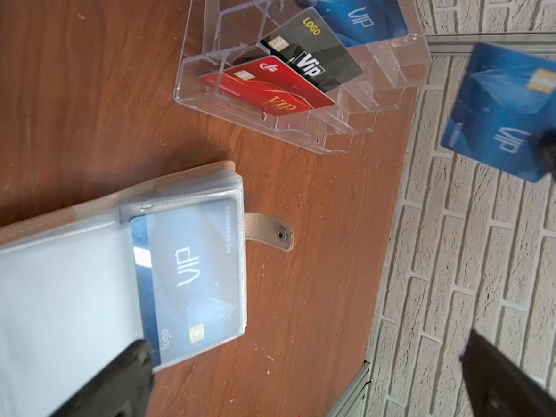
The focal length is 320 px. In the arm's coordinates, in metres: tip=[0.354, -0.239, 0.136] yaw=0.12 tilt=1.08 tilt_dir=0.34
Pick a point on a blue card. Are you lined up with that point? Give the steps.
Blue card: pixel (516, 106)
Where the gripper would land if it went straight down: (104, 252)
Offset right in the image ≈ 0.145 m
Offset up in the image ≈ 0.057 m
Image right, in the arm's axes = (cos(yaw), sin(yaw)) = (cos(0.12), sin(0.12)) = (0.993, 0.120)
Image up, in the arm's axes = (-sin(yaw), cos(yaw)) = (-0.120, 0.993)
Move = offset right × image right + offset up × image up = 0.145 × (0.993, 0.120) + 0.057 × (-0.120, 0.993) = (0.137, 0.074) m
Target = tip + move = (0.354, -0.239) + (0.137, 0.074) = (0.491, -0.165) m
Length of the move = √(0.137² + 0.074²) = 0.156 m
Lined up (within 0.02 m)? 0.156 ≥ 0.02, so no
